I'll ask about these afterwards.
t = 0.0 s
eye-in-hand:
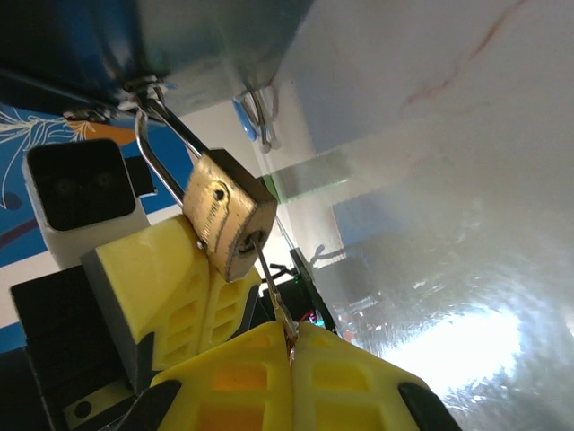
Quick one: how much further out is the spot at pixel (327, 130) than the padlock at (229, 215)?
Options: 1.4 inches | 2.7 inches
1.4 inches
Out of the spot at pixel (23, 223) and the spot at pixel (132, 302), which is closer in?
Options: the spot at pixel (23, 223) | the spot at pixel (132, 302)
the spot at pixel (132, 302)
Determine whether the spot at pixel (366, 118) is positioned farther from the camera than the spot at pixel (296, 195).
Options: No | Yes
No
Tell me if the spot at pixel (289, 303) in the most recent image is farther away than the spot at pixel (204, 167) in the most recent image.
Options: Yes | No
Yes
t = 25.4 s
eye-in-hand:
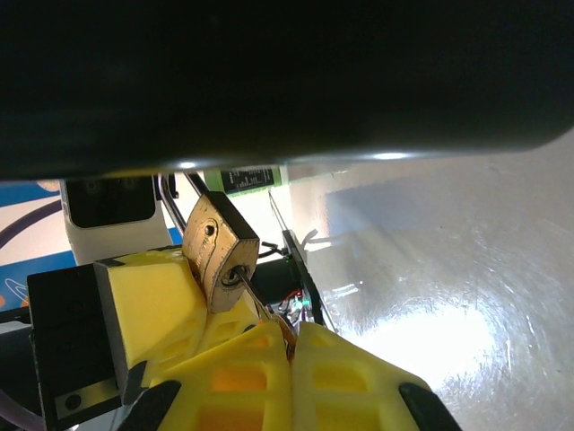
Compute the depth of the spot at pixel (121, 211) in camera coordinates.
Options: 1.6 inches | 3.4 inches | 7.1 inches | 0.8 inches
7.1 inches
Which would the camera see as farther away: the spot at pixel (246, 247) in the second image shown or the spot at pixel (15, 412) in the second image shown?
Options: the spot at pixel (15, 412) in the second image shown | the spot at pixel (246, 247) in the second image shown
the spot at pixel (15, 412) in the second image shown
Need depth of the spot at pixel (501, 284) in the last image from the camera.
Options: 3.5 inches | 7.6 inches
3.5 inches
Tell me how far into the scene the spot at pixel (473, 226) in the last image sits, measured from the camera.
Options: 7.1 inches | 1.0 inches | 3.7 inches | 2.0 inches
3.7 inches
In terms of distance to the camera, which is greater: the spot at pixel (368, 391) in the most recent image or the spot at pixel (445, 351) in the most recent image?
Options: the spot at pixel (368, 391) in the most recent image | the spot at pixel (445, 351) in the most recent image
the spot at pixel (445, 351) in the most recent image
